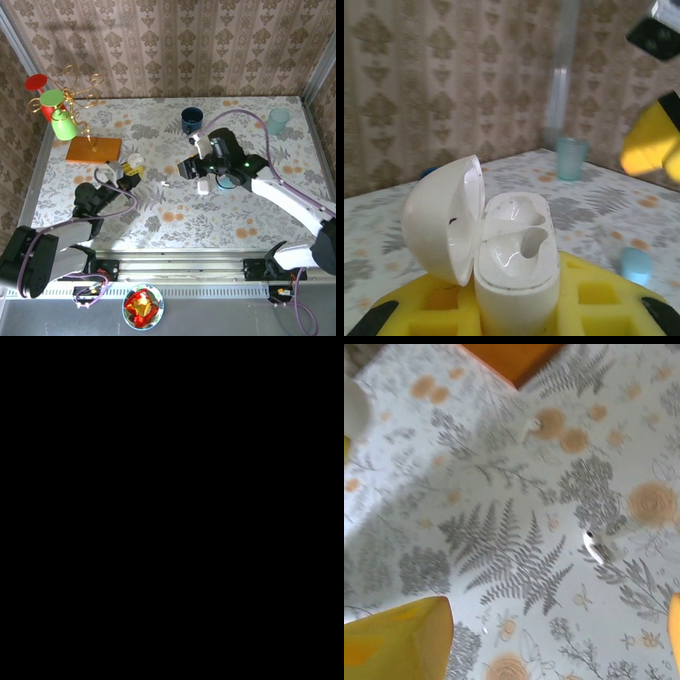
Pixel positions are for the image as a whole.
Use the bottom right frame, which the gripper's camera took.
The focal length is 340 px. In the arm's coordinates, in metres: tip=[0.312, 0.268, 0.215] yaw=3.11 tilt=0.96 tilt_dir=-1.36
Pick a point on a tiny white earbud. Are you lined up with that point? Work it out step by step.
Tiny white earbud: at (596, 548)
Where the gripper would land if lowered vertically: (643, 640)
Gap right in the picture ≈ -0.031 m
Gap up in the picture ≈ 0.076 m
Picture right, in the arm's axes = (cos(yaw), sin(yaw)) = (cos(3.11), sin(3.11)) = (-1.000, 0.032)
Picture up, in the arm's axes = (-sin(yaw), cos(yaw)) = (-0.032, -1.000)
Move = gap right × picture right + gap up × picture up = -0.031 × (-1.000, 0.032) + 0.076 × (-0.032, -1.000) = (0.029, -0.077) m
Goal = tip + move = (0.312, 0.268) + (0.029, -0.077) = (0.341, 0.191) m
Length of the move = √(0.029² + (-0.077)²) = 0.082 m
Lined up (within 0.02 m)? 0.082 ≥ 0.02, so no
